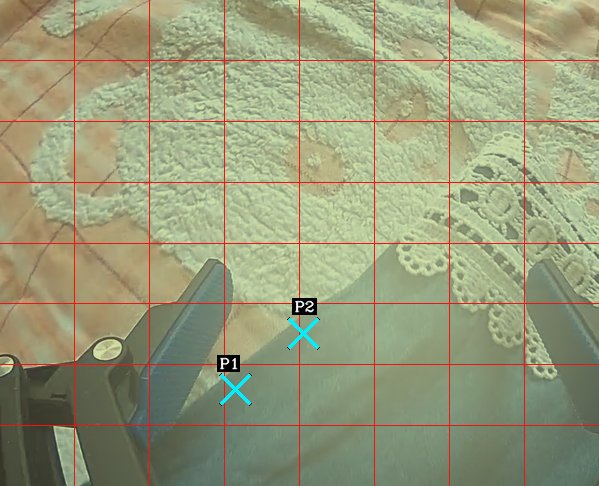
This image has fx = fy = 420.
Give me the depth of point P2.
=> 11.9 centimetres
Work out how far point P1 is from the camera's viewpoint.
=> 11.5 centimetres
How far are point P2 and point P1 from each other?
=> 2.6 centimetres
